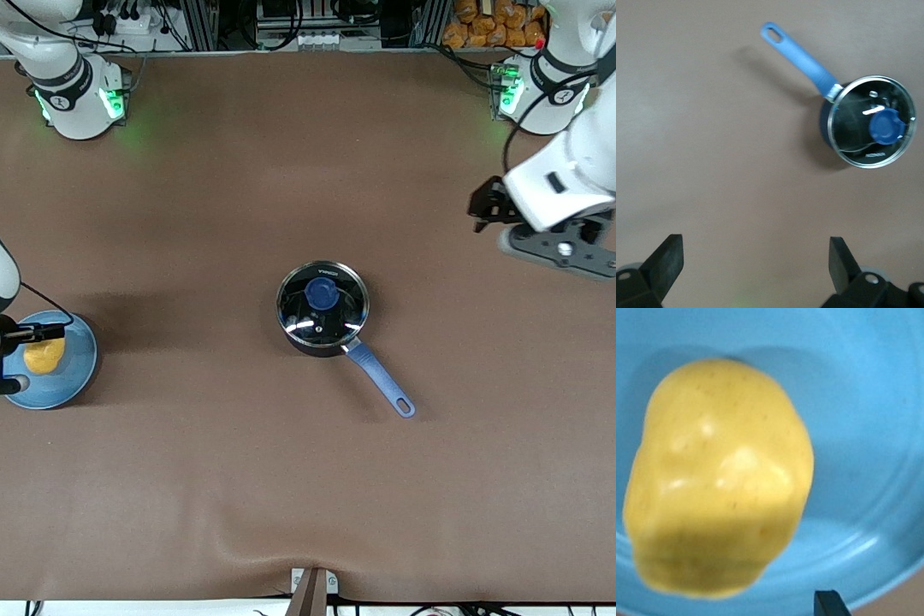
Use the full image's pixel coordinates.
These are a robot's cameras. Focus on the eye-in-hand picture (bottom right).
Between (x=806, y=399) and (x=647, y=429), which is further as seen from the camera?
(x=806, y=399)

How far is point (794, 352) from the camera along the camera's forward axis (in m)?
0.171

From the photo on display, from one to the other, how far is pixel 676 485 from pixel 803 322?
74 millimetres

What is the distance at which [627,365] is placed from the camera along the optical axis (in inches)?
6.69

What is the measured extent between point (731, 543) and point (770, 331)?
0.253 ft

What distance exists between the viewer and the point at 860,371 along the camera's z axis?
174 mm

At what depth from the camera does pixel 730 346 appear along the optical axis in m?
0.169

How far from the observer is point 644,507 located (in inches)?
6.00

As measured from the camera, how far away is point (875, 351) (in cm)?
16.9

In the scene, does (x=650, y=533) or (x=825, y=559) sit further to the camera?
(x=825, y=559)

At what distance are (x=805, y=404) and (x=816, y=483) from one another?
0.118 ft

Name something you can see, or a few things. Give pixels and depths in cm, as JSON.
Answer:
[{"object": "potato", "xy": [719, 492], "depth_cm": 14.6}]

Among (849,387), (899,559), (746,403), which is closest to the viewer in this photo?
(746,403)

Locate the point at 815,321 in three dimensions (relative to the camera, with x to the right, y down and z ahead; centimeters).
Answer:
(1.6, -5.1, 16.6)

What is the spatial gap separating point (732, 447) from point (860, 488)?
0.073m

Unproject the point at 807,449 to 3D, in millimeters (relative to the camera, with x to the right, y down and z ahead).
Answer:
(13, -5, 169)

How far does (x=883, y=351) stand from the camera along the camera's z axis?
16.9 cm

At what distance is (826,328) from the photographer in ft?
0.547
